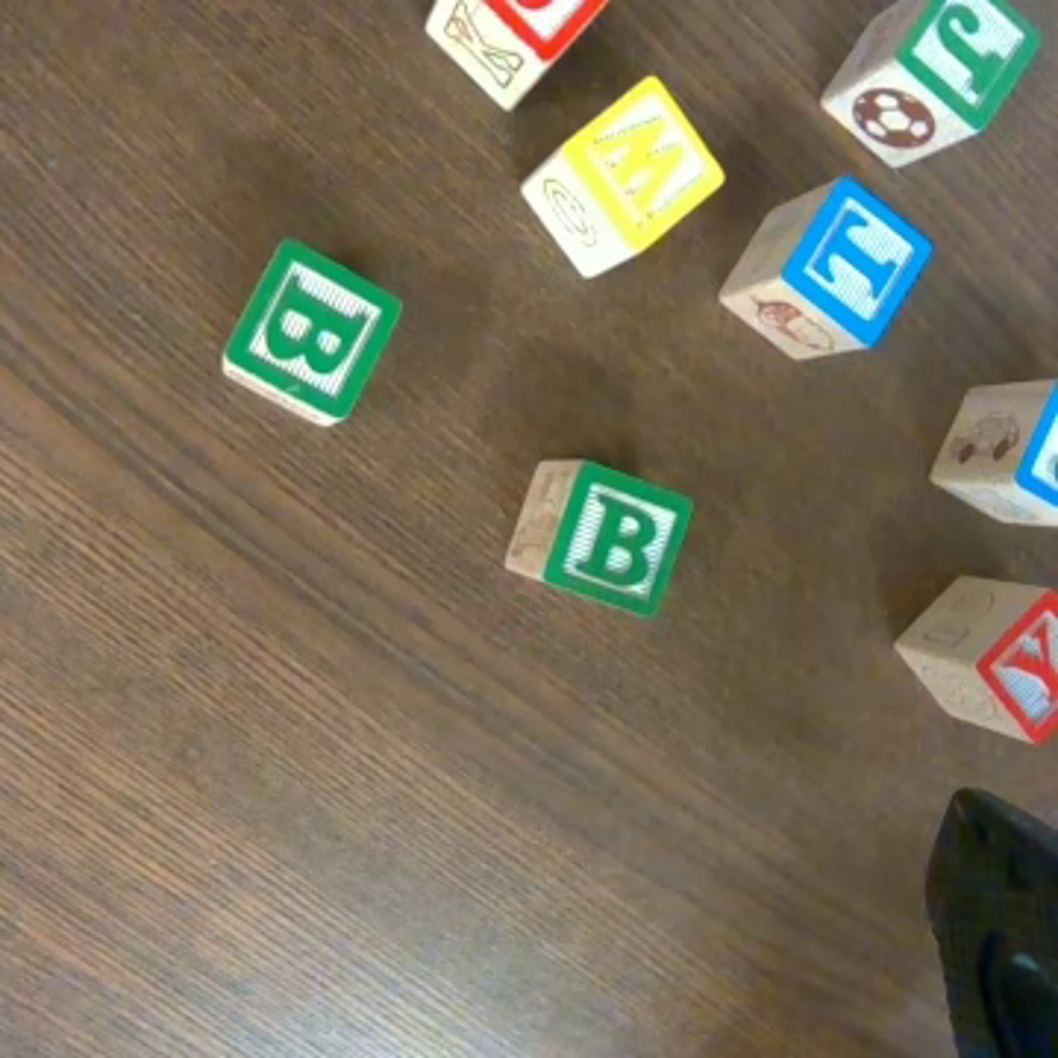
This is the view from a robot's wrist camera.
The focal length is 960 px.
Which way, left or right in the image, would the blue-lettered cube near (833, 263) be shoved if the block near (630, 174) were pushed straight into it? right
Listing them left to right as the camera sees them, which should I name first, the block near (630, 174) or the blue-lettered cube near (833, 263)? the block
